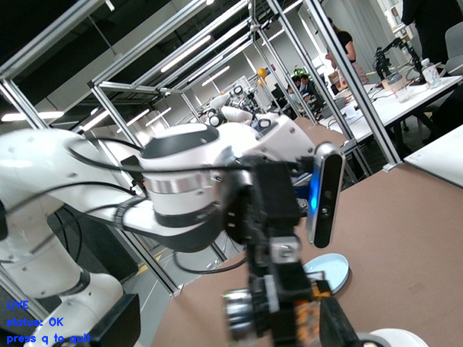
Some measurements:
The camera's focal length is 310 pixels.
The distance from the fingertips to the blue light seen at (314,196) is 7.8 inches.
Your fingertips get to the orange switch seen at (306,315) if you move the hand 2.4 inches right, 2.5 inches down and 4.0 inches forward.
